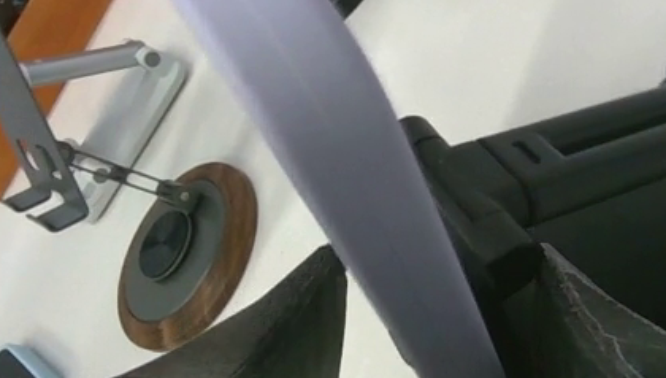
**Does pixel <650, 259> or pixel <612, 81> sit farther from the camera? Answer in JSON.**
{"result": "pixel <612, 81>"}

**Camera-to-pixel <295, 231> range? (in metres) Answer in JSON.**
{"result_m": 0.300}

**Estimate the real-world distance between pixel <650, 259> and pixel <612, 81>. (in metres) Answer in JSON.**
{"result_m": 0.070}

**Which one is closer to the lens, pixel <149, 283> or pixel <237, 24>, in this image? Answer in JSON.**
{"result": "pixel <237, 24>"}

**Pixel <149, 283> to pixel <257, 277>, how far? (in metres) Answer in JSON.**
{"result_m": 0.064}

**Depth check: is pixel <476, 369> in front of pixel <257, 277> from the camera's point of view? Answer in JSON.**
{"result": true}

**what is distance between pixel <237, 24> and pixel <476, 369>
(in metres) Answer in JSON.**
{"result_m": 0.060}

